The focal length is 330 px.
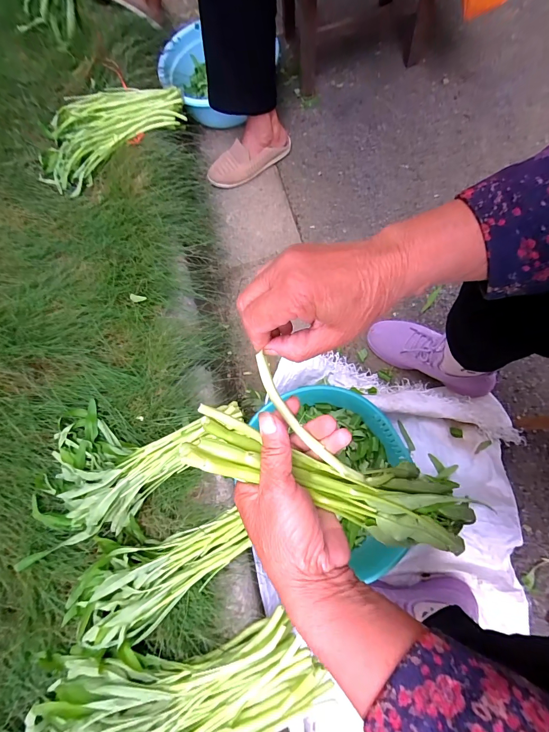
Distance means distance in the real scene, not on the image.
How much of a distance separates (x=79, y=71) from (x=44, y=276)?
658mm

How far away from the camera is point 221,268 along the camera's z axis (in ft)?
2.695

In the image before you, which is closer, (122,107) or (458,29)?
(122,107)

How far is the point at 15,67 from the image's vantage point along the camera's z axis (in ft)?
3.371

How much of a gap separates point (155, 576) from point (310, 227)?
30.78 inches

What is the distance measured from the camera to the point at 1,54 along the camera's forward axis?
41.06 inches

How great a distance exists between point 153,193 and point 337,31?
602 mm

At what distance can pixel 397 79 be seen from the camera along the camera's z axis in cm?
87.4

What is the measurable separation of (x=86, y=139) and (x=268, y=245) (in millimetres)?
504

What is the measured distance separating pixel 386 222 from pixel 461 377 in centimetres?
41.4

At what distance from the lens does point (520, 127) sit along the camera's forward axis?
0.787 metres

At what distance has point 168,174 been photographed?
709 millimetres

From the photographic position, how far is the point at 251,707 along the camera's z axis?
442 mm

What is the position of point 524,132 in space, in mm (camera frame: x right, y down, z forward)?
(589, -549, 781)

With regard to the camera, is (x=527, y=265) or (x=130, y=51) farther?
(x=130, y=51)

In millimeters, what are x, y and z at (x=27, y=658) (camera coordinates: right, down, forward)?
(-378, 447, 508)

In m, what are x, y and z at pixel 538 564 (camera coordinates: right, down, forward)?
(0.455, 0.343, 0.573)

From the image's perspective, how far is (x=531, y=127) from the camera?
78.1 centimetres

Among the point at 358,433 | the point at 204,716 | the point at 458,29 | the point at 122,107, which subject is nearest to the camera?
the point at 204,716

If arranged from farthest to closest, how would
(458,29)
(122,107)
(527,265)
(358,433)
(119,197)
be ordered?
(458,29) → (122,107) → (119,197) → (358,433) → (527,265)

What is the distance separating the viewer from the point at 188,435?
1.786ft

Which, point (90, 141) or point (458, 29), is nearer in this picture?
point (90, 141)

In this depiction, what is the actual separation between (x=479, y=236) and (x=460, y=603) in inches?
22.88
